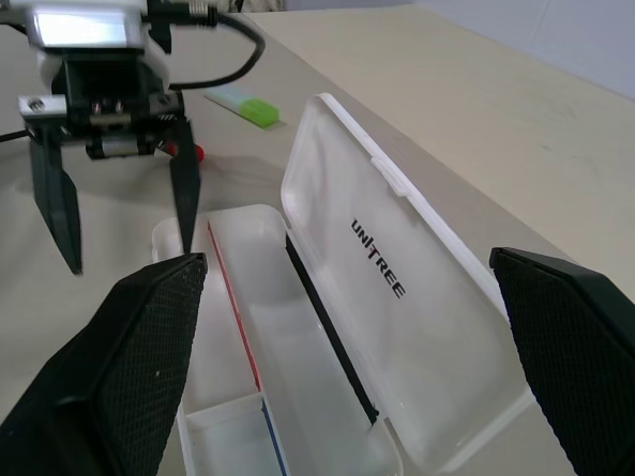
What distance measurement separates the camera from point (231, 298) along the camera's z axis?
25.1cm

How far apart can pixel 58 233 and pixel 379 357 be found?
0.166 meters

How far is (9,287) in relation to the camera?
0.834ft

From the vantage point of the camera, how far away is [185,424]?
19.6 centimetres

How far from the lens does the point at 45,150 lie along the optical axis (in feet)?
0.667

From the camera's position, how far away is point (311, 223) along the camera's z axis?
0.281 meters

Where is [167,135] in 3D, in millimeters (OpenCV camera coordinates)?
(-85, -58, 237)

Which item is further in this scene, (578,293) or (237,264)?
(237,264)

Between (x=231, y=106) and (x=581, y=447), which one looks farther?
(x=231, y=106)

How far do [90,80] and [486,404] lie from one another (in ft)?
0.728

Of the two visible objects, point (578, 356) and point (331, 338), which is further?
point (331, 338)

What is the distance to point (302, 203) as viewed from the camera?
29.1 centimetres

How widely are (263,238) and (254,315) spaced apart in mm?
67

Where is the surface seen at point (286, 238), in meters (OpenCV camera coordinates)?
(-0.022, 0.000, 0.297)

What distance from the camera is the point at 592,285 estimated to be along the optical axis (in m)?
0.071

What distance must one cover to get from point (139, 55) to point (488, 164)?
341mm

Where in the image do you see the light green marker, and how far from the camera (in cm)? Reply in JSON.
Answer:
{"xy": [246, 107], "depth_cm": 42.5}

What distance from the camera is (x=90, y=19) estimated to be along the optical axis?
15.7cm

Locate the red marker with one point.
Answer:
[197, 152]
